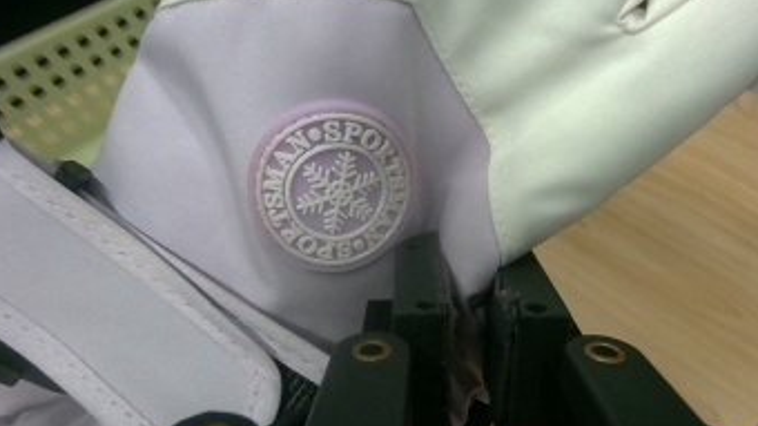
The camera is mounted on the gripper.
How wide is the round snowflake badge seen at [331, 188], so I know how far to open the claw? 3.1 cm
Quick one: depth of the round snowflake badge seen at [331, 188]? 9.5 cm
